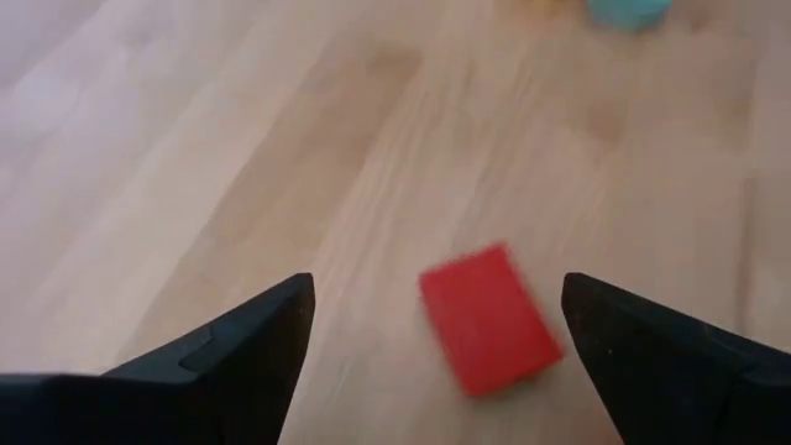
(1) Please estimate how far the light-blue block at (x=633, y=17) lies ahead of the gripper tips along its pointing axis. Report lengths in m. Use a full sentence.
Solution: The gripper's remaining advance to be level with the light-blue block at (x=633, y=17) is 0.108 metres.
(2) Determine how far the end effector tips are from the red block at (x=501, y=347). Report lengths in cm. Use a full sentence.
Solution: The distance separating the red block at (x=501, y=347) from the fingertips is 2.4 centimetres.
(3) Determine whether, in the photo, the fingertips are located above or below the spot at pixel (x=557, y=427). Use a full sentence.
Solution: The fingertips appear above the spot at pixel (x=557, y=427) in the photo.
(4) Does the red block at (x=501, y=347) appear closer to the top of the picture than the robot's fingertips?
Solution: No.
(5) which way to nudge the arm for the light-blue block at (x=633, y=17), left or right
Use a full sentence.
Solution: From the hand's current position, the light-blue block at (x=633, y=17) is to the right.
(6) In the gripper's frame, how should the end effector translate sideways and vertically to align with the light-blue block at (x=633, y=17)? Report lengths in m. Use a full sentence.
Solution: The sideways and vertical offset from the gripper's axis to the light-blue block at (x=633, y=17) is 0.098 metres to the right and 0.083 metres up.
